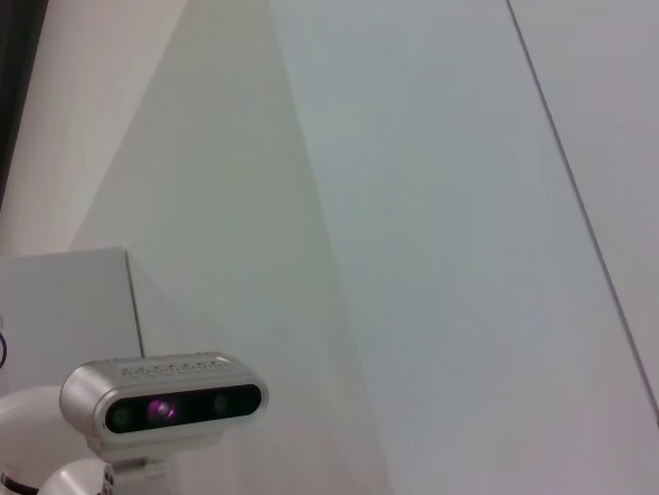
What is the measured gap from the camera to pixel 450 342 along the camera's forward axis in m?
0.751

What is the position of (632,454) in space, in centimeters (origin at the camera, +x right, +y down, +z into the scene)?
(24.9, 17.0, 56.2)

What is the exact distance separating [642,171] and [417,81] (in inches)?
11.99

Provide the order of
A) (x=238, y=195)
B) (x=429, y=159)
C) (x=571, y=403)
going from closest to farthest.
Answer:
(x=571, y=403), (x=429, y=159), (x=238, y=195)

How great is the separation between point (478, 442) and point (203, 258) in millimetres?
850

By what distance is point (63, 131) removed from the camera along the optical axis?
244.9 cm

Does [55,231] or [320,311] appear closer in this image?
[320,311]

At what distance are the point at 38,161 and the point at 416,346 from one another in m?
2.453

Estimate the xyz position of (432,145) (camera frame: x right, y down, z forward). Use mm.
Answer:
(115, -115, 758)

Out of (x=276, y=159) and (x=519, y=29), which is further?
(x=276, y=159)

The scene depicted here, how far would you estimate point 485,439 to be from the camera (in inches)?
27.96

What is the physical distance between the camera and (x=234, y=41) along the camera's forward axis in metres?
1.224

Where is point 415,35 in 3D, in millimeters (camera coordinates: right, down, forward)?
(99, -243, 777)

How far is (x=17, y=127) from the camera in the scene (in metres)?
3.252

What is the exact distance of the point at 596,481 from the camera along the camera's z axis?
1.946ft

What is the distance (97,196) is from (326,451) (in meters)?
1.282

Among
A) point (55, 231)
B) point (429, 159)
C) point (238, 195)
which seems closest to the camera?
point (429, 159)

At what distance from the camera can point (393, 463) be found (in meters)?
0.854

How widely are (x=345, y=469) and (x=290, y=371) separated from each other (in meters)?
0.196

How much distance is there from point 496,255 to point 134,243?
1.341m

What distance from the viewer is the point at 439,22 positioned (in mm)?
742

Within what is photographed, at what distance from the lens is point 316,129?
0.981 m

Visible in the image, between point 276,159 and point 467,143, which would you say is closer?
point 467,143
